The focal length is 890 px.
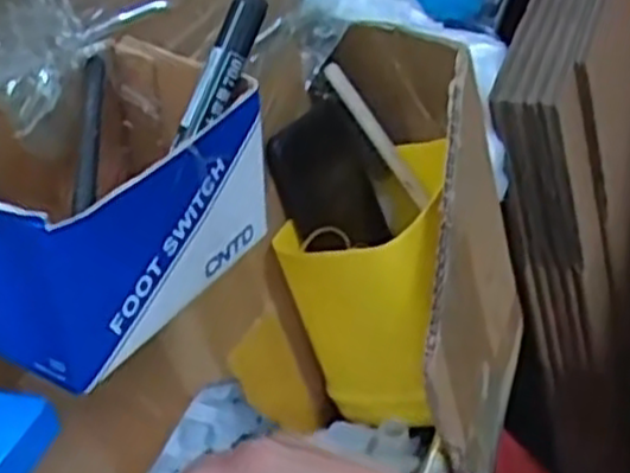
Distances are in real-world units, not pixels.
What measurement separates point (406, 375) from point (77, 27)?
0.875 ft

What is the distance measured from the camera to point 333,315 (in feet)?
1.72

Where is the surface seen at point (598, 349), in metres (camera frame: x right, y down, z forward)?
(0.295, 0.117, 0.931)

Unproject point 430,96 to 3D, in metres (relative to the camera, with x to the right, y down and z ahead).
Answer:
(0.078, -0.094, 0.595)

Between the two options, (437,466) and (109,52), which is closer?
(109,52)

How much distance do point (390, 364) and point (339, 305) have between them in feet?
0.15

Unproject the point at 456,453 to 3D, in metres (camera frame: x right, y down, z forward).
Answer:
(0.078, 0.119, 0.497)

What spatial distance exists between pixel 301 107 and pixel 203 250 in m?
0.25

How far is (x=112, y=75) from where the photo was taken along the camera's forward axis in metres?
0.39

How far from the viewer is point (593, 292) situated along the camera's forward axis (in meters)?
0.94

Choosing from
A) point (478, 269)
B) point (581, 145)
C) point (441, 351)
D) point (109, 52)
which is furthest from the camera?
point (581, 145)

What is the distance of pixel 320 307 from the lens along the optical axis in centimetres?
52.5

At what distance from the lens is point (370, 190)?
1.981ft

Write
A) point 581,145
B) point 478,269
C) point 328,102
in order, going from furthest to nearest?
point 581,145 → point 328,102 → point 478,269

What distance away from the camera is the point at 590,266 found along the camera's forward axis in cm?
93.6

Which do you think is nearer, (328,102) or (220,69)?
(220,69)

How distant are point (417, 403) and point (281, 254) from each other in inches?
4.56

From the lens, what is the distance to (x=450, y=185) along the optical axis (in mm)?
491

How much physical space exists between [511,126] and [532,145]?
0.103 ft

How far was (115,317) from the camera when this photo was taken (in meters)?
0.32

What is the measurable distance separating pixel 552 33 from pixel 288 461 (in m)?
0.64

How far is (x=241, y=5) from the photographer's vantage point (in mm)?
351

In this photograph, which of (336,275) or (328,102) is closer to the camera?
(336,275)
